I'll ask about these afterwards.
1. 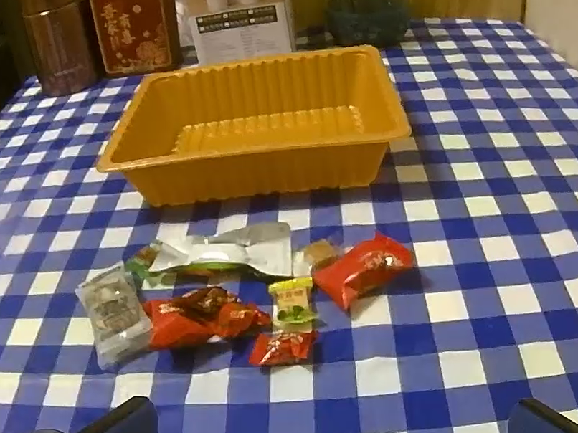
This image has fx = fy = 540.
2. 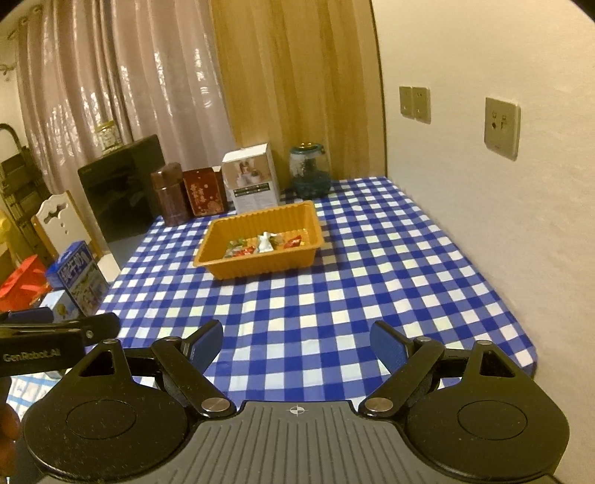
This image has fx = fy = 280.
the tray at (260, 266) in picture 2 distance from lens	22.7 inches.
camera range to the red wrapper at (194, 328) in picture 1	13.8 inches.
